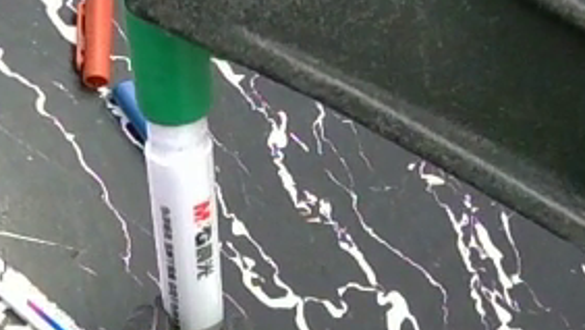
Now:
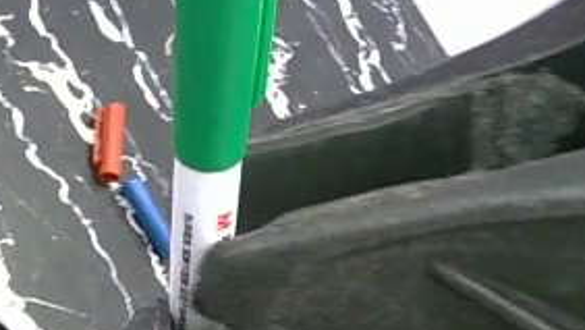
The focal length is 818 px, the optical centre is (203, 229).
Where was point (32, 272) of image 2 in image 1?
[1, 201]
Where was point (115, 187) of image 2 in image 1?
[105, 93]
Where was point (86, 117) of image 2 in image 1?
[65, 11]
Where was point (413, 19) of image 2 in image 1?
out of view
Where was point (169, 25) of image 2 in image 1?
out of view
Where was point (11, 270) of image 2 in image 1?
out of view
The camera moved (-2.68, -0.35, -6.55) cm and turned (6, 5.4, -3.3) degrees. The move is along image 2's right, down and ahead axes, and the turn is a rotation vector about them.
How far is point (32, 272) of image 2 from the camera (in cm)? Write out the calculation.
In image 1: (1, 201)
Lens distortion: small
With the camera's turn undone = (1, 201) rotated by (-6, -5.4, 3.3) degrees = (-84, 273)
Shift in x = -84 - 32 = -116 px
Pixels from centre = -84 - 203 = -287 px
Depth = (focal length * move right - pixels from centre * move ahead) / shift = (818 * (-2.68) - (-287) * (-6.55)) / (-116) = (-2192.24 - 1879.85) / (-116) = -4072.09 / (-116) = 35.1 cm
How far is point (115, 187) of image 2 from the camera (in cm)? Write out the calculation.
In image 1: (105, 93)
Lens distortion: small
With the camera's turn undone = (105, 93) rotated by (-6, -5.4, 3.3) degrees = (33, 171)
Shift in x = 33 - 115 = -82 px
Pixels from centre = 33 - 203 = -170 px
Depth = (focal length * move right - pixels from centre * move ahead) / shift = (818 * (-2.68) - (-170) * (-6.55)) / (-82) = (-2192.24 - 1113.5) / (-82) = -3305.74 / (-82) = 40.3 cm
